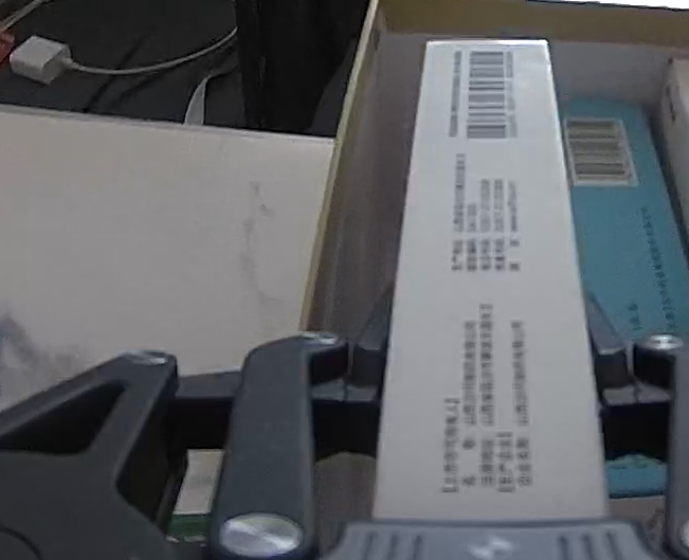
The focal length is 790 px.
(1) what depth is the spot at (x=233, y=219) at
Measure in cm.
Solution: approximately 33.2 cm
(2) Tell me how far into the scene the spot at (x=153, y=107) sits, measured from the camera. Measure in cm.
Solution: approximately 84.8 cm
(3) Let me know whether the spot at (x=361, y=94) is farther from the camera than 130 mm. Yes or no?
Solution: yes
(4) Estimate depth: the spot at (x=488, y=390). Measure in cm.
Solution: approximately 9.8 cm
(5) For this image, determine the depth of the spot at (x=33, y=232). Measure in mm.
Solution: approximately 333 mm
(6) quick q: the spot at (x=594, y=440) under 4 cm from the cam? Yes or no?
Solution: no
